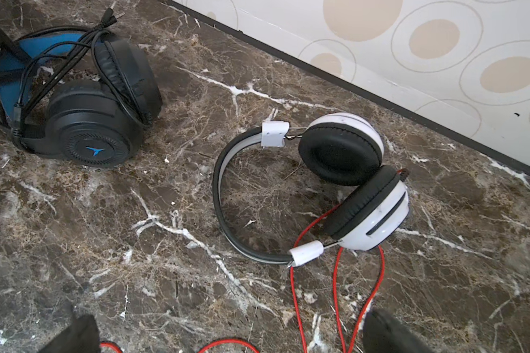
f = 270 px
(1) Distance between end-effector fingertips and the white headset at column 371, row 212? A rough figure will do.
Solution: 24cm
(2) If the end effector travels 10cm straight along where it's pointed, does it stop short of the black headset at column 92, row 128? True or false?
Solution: true
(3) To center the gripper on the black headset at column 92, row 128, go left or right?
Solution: left
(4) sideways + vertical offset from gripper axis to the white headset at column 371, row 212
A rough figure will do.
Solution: right: 15cm / down: 8cm
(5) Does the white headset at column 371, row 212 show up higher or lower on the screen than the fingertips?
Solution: higher
